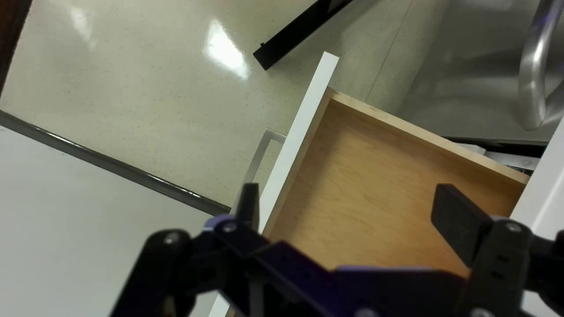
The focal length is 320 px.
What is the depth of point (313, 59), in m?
1.219
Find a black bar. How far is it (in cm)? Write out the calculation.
Position in the image: (290, 39)
Edges: (295, 18), (309, 35)
Size in pixels = sqrt((309 - 295)^2 + (35 - 18)^2) = 22 px
True size ≈ 7.2 cm
Depth = focal length * true size / size in pixels = 320 * 7.2 / 22 = 104.7 cm
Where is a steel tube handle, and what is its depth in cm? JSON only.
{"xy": [535, 75], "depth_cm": 41.7}
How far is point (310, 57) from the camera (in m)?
1.219
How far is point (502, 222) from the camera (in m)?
0.119
